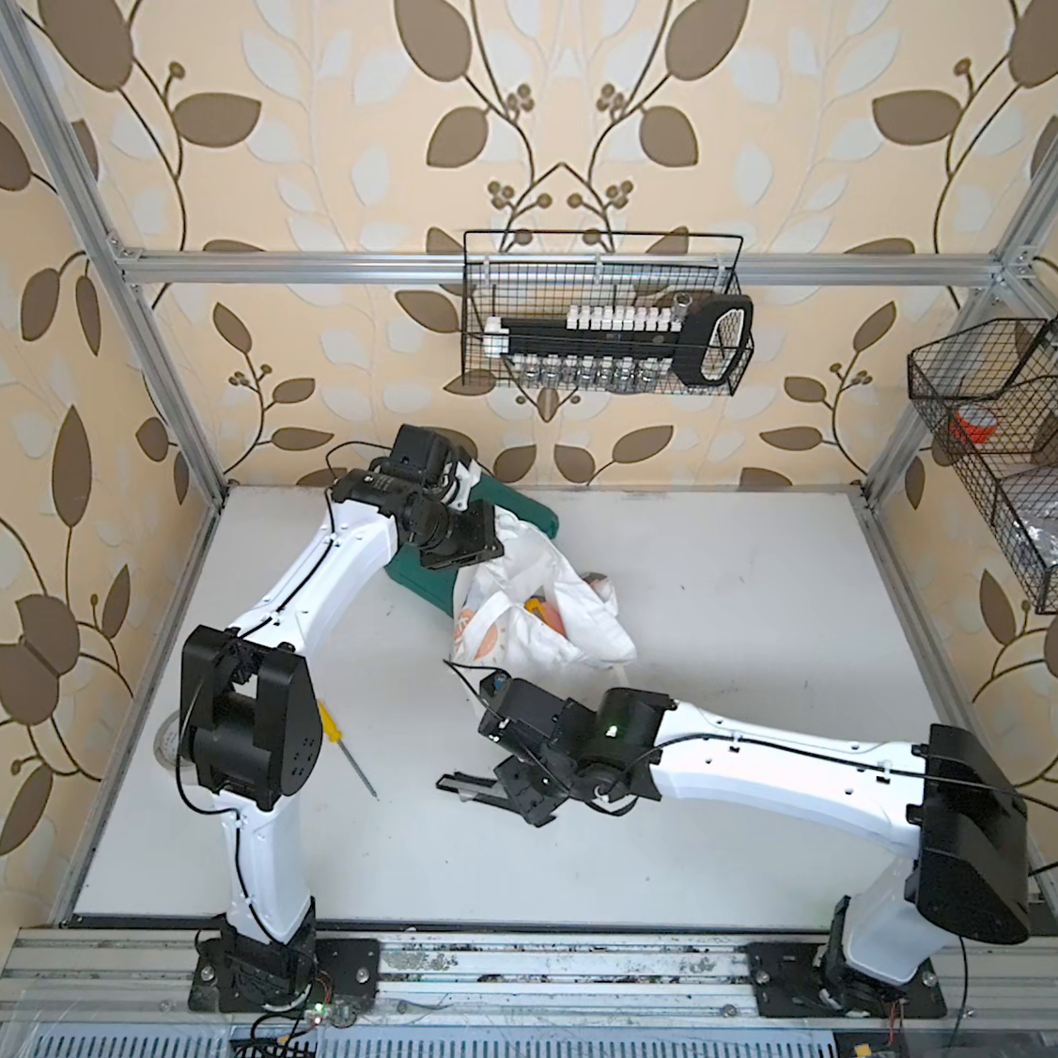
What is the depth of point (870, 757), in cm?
46.7
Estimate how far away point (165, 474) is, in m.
1.12
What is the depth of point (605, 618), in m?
0.92
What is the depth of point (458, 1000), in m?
0.74
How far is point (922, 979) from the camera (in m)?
0.75
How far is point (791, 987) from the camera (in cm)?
74.5
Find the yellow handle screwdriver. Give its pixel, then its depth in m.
(327, 719), 0.940 m
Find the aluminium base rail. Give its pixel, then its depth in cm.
(38, 982), 75.7 cm
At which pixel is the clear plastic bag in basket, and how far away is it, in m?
(1050, 505), 0.739 m
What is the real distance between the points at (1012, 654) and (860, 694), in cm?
20.4
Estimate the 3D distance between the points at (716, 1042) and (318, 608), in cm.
61.4
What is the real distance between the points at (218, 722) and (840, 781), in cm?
45.2
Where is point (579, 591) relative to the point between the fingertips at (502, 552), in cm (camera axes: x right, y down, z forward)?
10.0, 5.1, 0.5
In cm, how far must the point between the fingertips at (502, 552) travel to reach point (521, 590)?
13.5
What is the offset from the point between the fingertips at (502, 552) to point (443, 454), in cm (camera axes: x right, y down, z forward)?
-6.3, -10.5, -14.6
